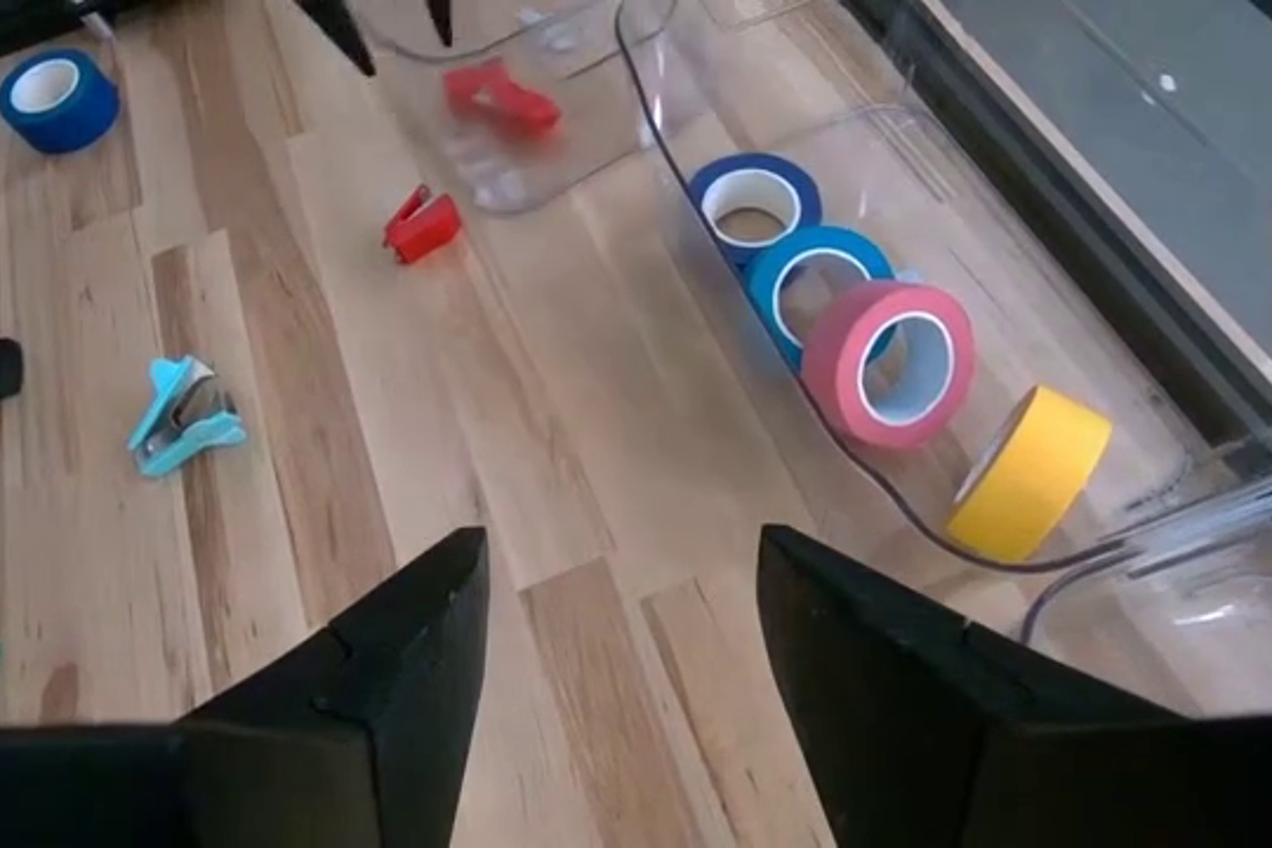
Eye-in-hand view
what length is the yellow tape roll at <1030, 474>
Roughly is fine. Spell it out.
Six centimetres
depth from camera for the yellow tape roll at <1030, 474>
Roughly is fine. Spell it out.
Twenty-four centimetres
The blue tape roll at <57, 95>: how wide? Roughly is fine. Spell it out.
Seven centimetres
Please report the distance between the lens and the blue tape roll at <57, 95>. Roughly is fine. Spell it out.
Forty-seven centimetres
